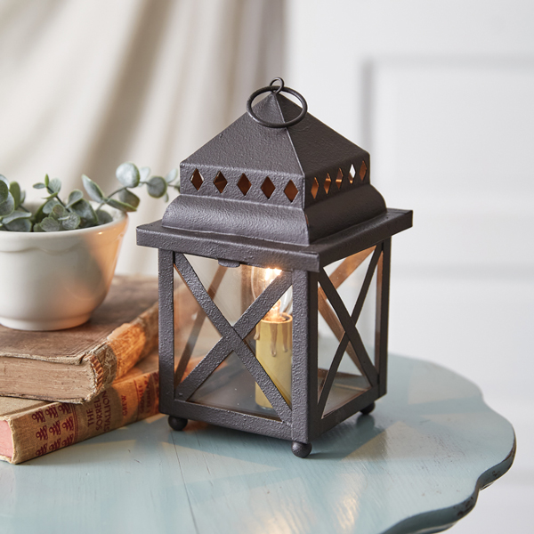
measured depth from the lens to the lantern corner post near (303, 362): 65 centimeters
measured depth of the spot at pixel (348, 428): 72 centimeters
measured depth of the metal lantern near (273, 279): 66 centimeters
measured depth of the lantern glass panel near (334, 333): 71 centimeters
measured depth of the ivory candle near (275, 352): 68 centimeters
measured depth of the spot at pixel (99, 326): 75 centimeters
